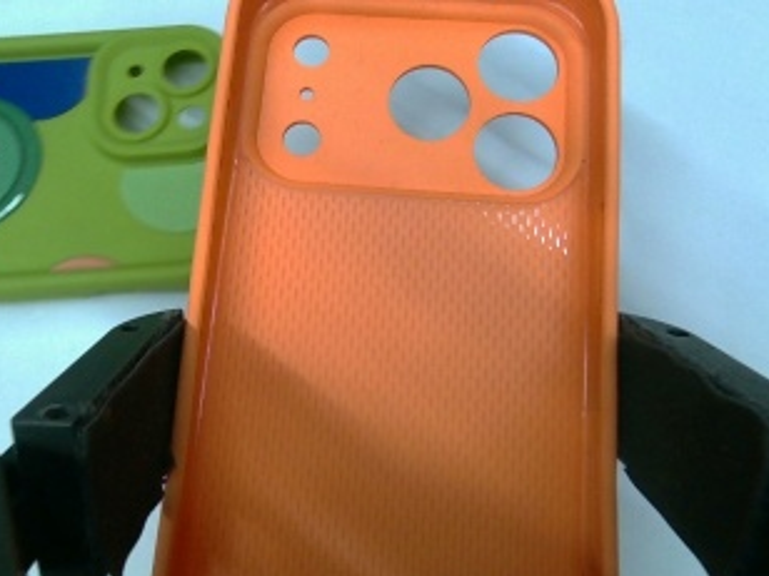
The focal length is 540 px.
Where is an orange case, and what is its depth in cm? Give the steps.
Position in the image: (395, 445)
Edge pixels: (190, 296), (614, 299)
Span in pixels = sqrt((614 - 190)^2 + (299 - 296)^2) = 424 px
Physical span: about 6.7 cm
Depth = focal length * physical span / span in pixels = 540 * 6.7 / 424 = 8.5 cm
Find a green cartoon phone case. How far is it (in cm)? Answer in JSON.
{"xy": [6, 150], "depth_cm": 14.5}
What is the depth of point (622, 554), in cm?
12.5
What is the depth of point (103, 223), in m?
0.139
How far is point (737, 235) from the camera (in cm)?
14.1
